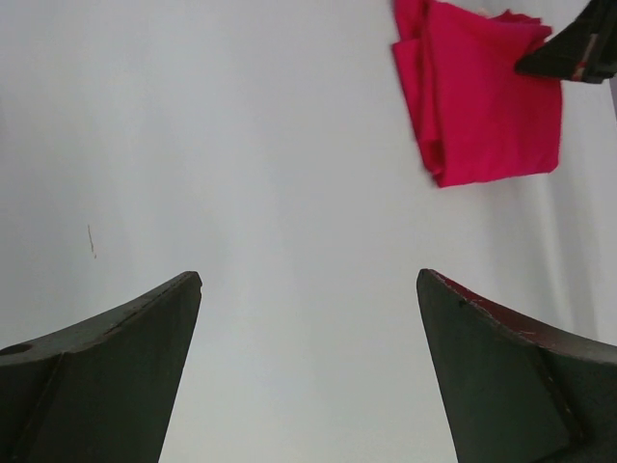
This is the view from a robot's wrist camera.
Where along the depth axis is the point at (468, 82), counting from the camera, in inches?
17.9 in
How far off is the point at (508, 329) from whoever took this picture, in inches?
3.4 in
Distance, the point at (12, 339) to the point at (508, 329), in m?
0.308 m
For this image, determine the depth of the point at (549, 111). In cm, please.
50.5 cm
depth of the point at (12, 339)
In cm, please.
25.6 cm
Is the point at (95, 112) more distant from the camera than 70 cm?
no
